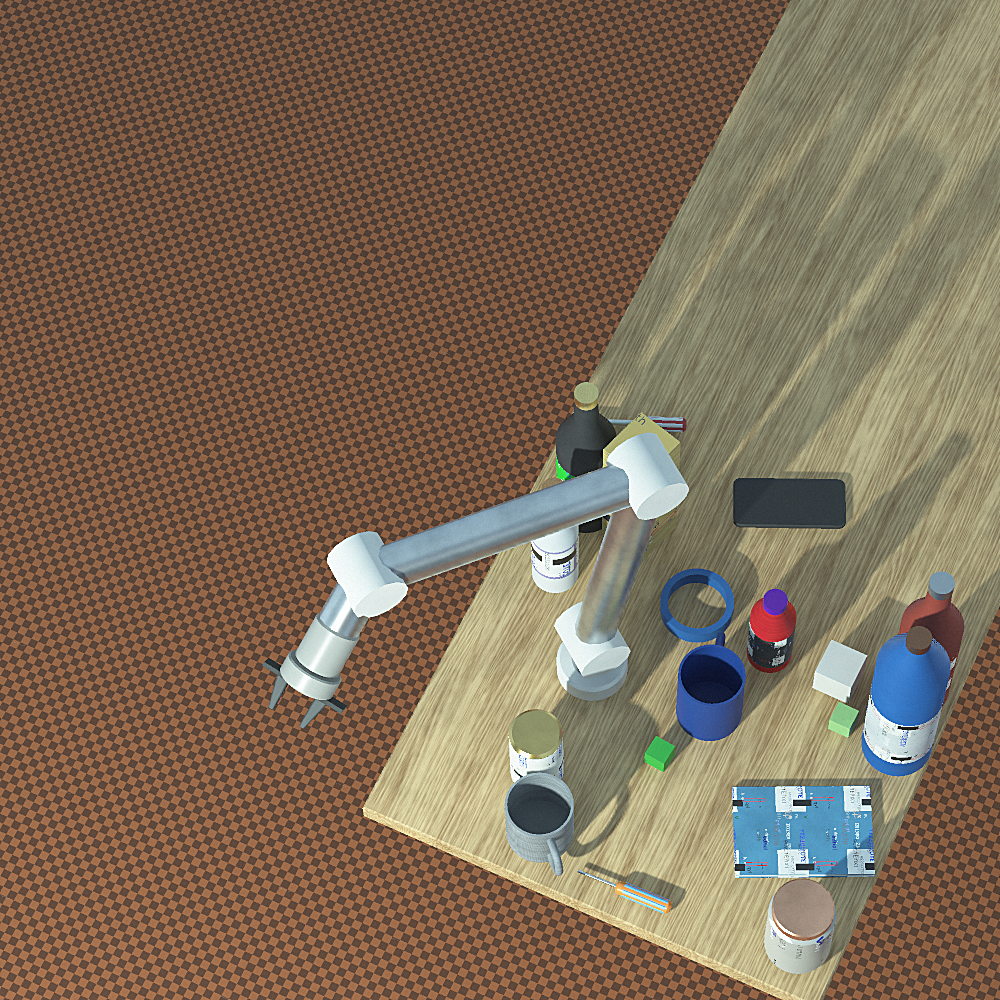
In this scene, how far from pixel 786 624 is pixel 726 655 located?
83 millimetres

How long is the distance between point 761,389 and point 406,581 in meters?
0.77

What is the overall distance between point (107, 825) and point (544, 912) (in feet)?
2.26

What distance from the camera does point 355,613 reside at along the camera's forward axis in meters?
3.69

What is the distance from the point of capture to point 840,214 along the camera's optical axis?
4389 millimetres

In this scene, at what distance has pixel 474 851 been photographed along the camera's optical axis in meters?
3.97

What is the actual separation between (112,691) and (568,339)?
37.90 inches

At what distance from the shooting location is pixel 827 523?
4.16 meters

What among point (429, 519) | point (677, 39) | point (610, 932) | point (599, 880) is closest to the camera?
point (599, 880)

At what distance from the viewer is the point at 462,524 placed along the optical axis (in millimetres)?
3681

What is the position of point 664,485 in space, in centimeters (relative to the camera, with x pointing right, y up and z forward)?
(18.6, 1.6, 364.5)

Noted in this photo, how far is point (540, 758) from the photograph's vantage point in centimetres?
390.0

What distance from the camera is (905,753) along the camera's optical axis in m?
3.94

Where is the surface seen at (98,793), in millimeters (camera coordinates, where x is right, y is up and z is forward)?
(-623, -455, 5007)

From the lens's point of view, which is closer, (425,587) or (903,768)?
(903,768)

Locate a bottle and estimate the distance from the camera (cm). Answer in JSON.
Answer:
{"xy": [771, 632], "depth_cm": 397.6}

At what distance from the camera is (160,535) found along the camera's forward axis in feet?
17.10

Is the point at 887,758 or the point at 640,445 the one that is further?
the point at 887,758

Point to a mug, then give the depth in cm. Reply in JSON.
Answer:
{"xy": [540, 819], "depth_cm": 398.6}
